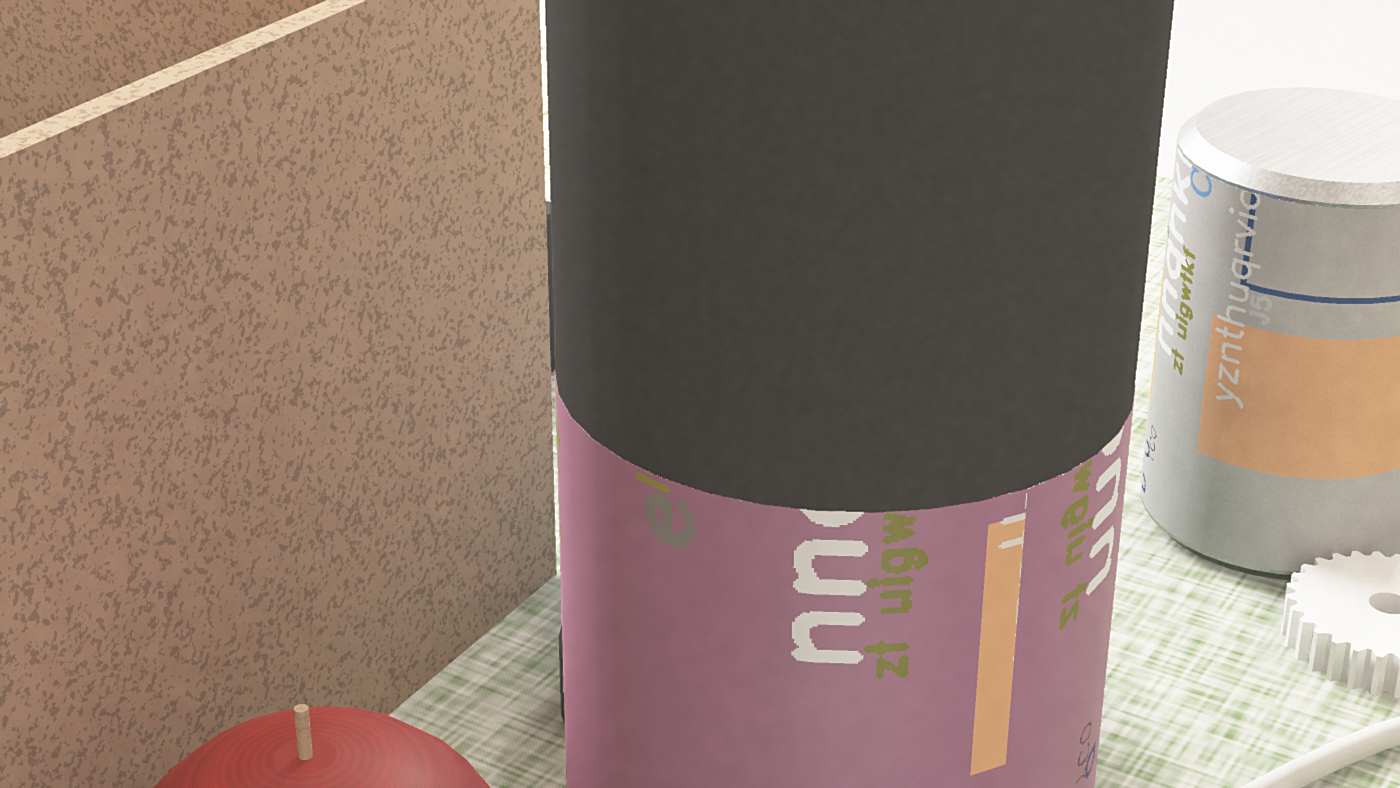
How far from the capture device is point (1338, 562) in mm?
573

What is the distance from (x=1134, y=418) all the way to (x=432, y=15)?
0.895ft

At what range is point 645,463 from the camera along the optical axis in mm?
319

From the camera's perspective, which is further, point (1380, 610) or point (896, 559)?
point (1380, 610)

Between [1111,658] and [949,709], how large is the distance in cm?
23.7

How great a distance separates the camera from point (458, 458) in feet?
1.747

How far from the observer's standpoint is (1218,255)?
21.87 inches

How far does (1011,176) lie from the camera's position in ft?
0.954

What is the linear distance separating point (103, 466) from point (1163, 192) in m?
0.490

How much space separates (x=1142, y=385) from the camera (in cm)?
68.3

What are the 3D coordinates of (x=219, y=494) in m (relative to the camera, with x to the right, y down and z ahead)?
(-0.096, 0.020, 0.457)

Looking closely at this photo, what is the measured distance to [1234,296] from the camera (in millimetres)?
556

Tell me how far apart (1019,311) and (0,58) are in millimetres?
388

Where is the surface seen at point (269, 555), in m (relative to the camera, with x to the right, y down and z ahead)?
(-0.090, 0.034, 0.476)

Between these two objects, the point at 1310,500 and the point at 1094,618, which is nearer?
the point at 1094,618

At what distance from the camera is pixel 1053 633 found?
1.089 feet

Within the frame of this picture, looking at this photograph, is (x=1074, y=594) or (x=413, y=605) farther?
(x=413, y=605)

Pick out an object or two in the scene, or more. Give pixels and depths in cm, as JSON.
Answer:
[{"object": "can", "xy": [1280, 333], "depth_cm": 55.2}]
